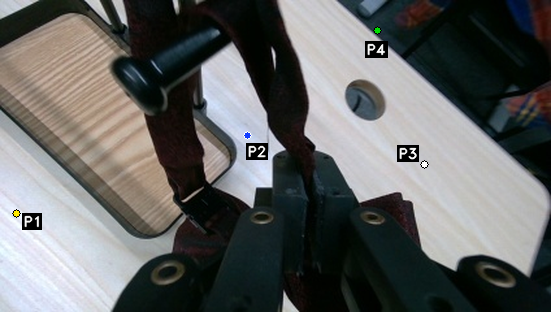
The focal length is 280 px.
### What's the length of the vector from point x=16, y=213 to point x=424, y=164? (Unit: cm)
About 36.8 centimetres.

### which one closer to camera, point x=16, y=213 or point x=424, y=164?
Point x=16, y=213.

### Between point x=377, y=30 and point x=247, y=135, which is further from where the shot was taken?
Point x=377, y=30.

